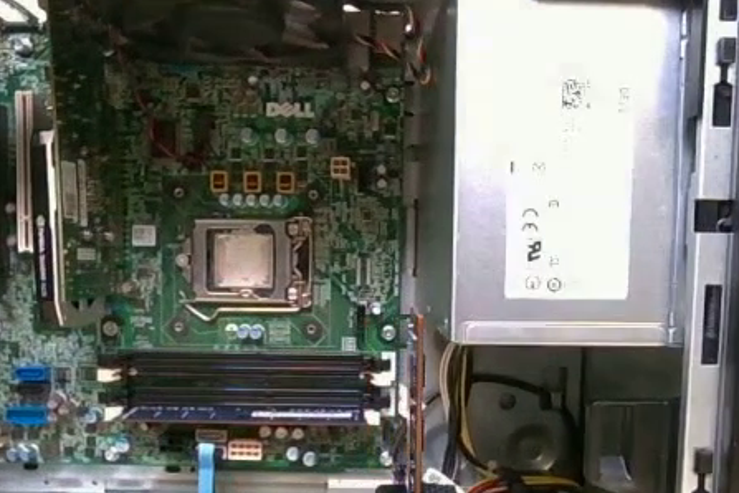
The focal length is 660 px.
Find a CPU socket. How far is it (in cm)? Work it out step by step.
Location: (248, 263)
Edge pixels: (192, 262), (311, 262)
Apparent size = 311 - 192 = 119 px
Real size ≈ 6.6 cm
Depth = focal length × real size / apparent size = 660 × 6.6 / 119 = 36.6 cm
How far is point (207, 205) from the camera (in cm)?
36.8
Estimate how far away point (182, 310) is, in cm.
37.2
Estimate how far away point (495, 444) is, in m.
0.389
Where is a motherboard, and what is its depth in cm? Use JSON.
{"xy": [185, 230], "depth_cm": 36.9}
